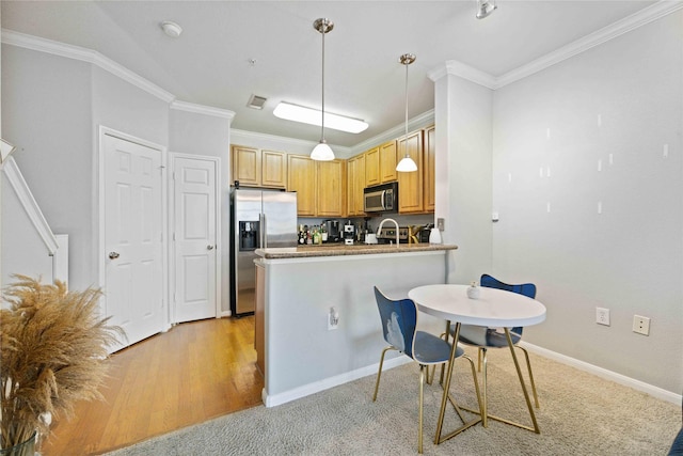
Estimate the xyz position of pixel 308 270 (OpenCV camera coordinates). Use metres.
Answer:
(-0.23, 0.30, 2.04)

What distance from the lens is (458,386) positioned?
2.13 metres

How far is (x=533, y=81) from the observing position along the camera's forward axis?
2.71 m

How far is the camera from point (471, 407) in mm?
1873

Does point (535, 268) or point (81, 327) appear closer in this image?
point (81, 327)

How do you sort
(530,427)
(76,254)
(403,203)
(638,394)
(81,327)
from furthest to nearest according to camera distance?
1. (403,203)
2. (76,254)
3. (638,394)
4. (530,427)
5. (81,327)

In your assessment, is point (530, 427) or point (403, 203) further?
point (403, 203)

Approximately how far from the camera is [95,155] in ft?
8.38

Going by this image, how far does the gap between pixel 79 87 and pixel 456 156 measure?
3.43m

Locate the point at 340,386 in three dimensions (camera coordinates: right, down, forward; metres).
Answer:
(0.00, 1.17, 2.12)

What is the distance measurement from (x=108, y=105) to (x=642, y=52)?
4.39m

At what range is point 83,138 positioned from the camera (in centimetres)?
251

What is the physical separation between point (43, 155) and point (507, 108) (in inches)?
167

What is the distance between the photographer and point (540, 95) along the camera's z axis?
2650 millimetres

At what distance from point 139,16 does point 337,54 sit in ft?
4.98

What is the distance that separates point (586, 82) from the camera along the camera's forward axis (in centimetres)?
236

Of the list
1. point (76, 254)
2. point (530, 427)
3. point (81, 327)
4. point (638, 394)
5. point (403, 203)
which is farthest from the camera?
point (403, 203)

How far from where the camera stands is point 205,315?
3742 mm

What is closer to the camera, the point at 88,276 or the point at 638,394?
the point at 638,394

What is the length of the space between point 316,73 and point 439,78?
122 cm

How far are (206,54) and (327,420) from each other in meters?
3.06

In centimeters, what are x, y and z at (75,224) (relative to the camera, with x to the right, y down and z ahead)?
(-230, -3, 247)

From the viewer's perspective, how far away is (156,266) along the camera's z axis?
10.7 ft
